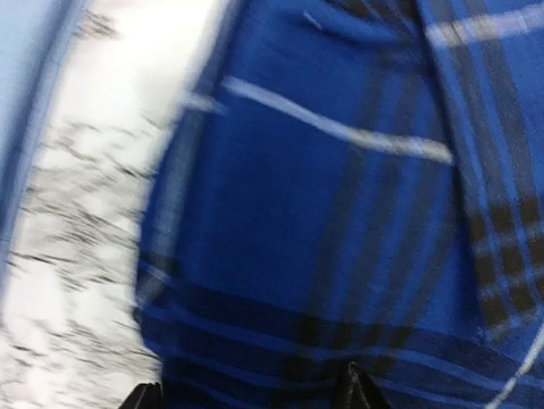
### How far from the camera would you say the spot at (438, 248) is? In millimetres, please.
About 136 millimetres from the camera.

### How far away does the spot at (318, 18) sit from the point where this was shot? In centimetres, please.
That's 13.6 centimetres.

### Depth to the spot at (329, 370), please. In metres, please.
Maybe 0.128 metres.

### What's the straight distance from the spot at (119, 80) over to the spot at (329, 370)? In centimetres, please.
Around 13.9 centimetres, point to point.

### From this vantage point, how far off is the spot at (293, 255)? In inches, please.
Estimated at 5.1 inches.

